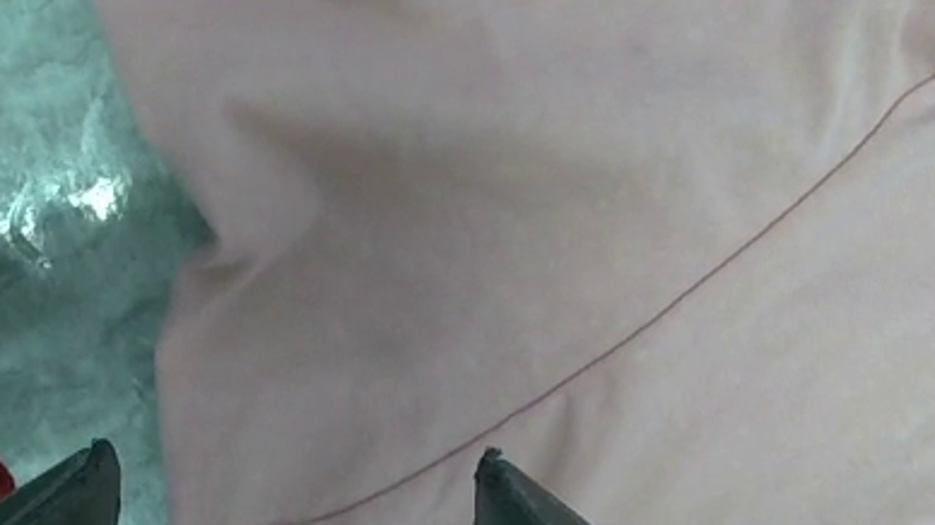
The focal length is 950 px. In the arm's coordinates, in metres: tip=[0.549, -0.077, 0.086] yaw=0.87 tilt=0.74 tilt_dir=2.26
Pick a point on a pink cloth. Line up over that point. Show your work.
Pink cloth: pixel (606, 133)
Where the gripper would land: (259, 394)
Offset right in the image ≈ 0.078 m
Offset up in the image ≈ 0.059 m
Image right, in the arm's axes = (cos(yaw), sin(yaw)) = (cos(0.87), sin(0.87)) = (0.645, 0.764)
Image up, in the arm's axes = (-sin(yaw), cos(yaw)) = (-0.764, 0.645)
Move = offset right * image right + offset up * image up = 0.078 * (0.645, 0.764) + 0.059 * (-0.764, 0.645) = (0.005, 0.098) m
Goal = tip + move = (0.549, -0.077) + (0.005, 0.098) = (0.554, 0.021) m
Length of the move = sqrt(0.005^2 + 0.098^2) = 0.098 m
Lined up before moving (within 0.02 m)? 0.098 >= 0.02, so no
